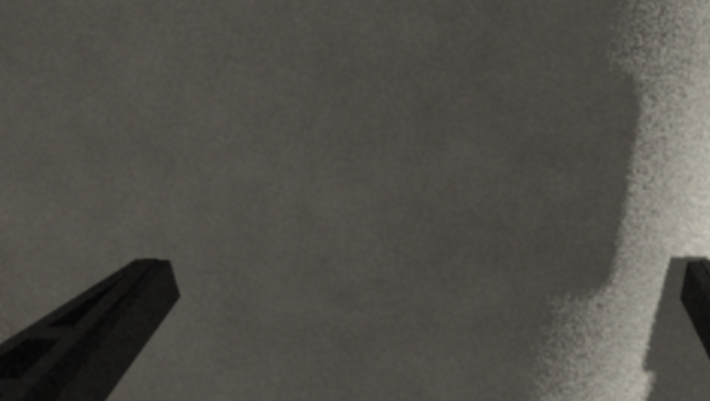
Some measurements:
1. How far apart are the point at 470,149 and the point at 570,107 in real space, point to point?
2.0 cm.
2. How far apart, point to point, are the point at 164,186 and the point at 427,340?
6.8 cm.
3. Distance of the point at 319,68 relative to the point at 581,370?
8.8 cm.
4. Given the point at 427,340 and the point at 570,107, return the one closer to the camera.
The point at 570,107.
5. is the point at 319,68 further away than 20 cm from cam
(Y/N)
N.
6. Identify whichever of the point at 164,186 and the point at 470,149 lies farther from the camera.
The point at 164,186.
